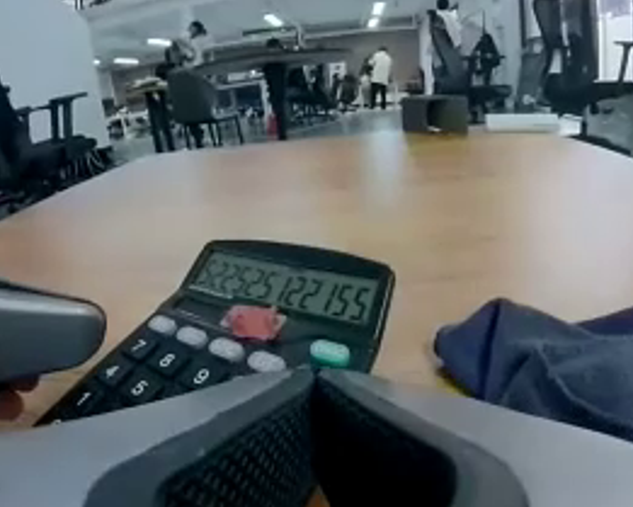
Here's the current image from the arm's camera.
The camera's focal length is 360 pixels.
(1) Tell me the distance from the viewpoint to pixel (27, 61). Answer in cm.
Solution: About 312.1 centimetres
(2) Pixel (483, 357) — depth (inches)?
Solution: About 5.8 inches
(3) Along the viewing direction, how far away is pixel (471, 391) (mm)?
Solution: About 144 millimetres
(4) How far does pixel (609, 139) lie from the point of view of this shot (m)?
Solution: About 2.049 metres
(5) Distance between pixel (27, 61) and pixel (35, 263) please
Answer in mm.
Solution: About 4583 millimetres
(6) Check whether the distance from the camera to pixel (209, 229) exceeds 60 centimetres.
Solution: No
